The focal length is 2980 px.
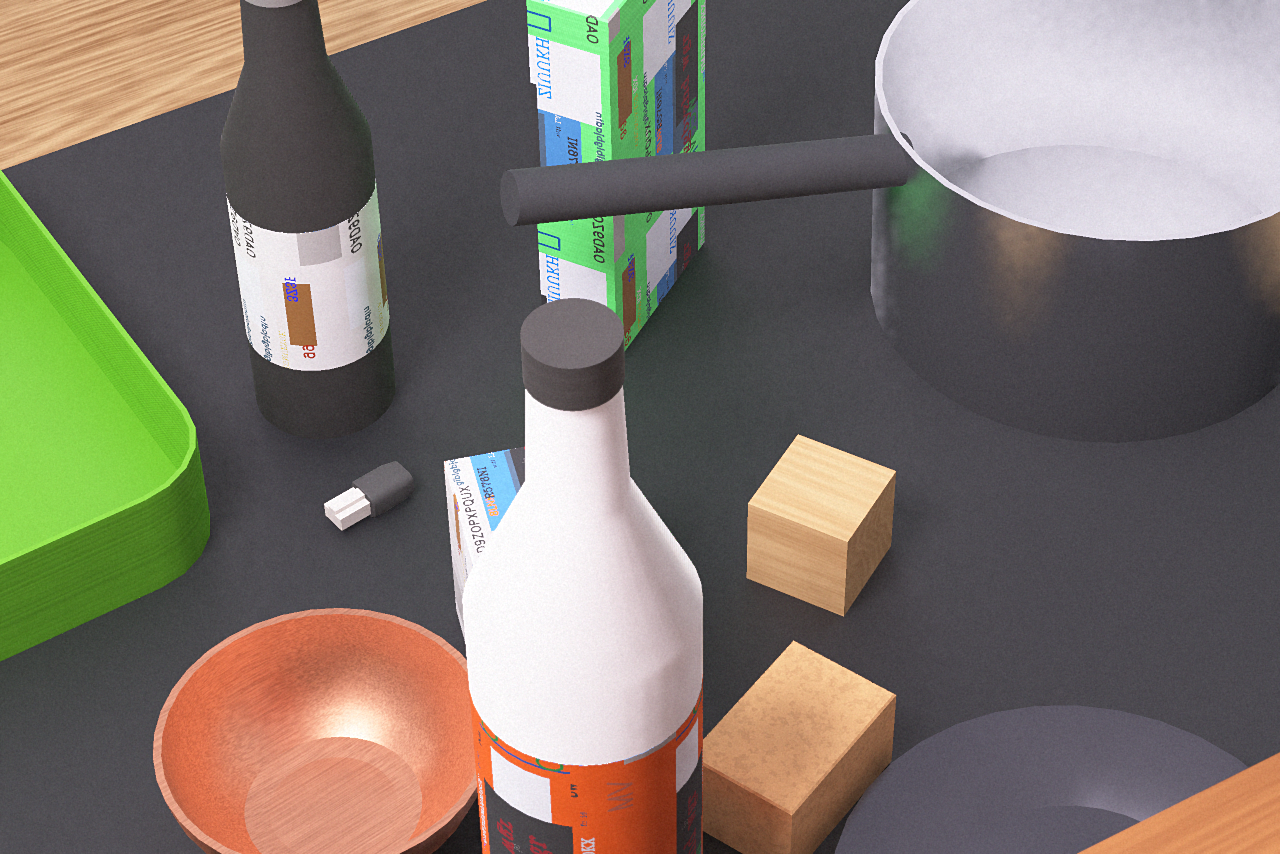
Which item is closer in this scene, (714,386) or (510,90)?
(714,386)

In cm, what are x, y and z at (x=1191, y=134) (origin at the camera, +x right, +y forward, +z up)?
(25.1, 135.6, 13.3)

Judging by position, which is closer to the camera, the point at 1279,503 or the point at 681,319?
the point at 1279,503

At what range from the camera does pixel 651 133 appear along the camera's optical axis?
48.72 inches

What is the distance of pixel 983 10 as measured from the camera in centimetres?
131.4

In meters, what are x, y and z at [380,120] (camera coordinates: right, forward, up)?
(-0.123, 1.406, 0.145)

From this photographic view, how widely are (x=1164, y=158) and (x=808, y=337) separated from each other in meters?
0.203

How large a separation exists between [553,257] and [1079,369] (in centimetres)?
22.6

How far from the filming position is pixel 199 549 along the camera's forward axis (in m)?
1.206

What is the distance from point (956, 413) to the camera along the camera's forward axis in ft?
4.140

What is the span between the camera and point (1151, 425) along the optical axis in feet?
4.076

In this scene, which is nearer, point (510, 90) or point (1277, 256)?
point (1277, 256)

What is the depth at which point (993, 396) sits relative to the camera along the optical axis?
1.249 metres

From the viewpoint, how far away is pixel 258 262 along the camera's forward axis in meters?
1.192

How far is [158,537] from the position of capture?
117.9cm

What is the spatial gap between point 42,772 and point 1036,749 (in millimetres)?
376

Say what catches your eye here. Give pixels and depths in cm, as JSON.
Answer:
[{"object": "box", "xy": [794, 755], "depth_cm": 108.1}, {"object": "block", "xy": [820, 524], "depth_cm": 115.8}]

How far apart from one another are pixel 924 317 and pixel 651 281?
0.123 meters
